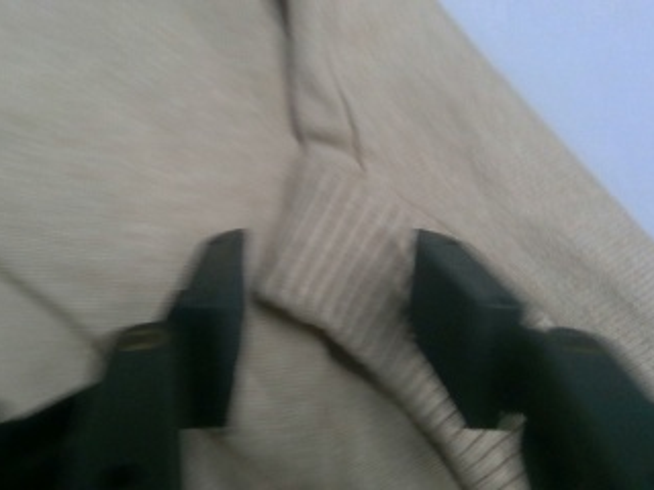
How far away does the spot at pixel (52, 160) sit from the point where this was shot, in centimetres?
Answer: About 11.4 cm
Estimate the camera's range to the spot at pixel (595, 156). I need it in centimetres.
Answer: About 15.4 cm
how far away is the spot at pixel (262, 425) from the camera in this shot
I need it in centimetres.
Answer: About 8.3 cm
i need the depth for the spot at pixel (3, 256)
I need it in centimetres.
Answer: About 10.3 cm
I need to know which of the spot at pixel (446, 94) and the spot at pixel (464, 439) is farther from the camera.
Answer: The spot at pixel (446, 94)
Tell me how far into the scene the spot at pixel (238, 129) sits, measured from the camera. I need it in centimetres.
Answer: About 11.3 cm
